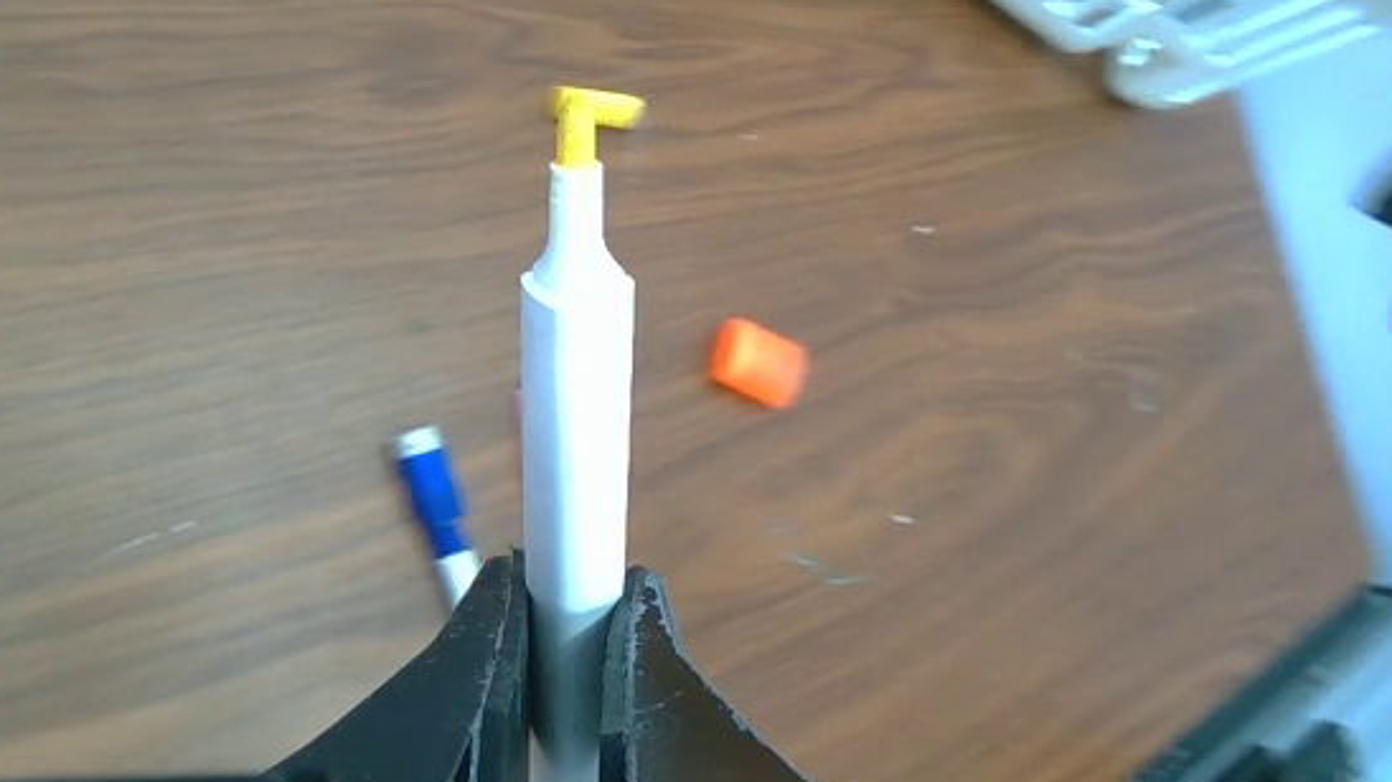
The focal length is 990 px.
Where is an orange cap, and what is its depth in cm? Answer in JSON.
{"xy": [758, 361], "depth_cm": 37.8}
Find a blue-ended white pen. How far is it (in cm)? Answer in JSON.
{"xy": [420, 450], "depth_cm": 30.2}
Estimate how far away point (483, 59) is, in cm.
35.2
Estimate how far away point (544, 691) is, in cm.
12.5
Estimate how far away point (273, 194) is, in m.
0.303
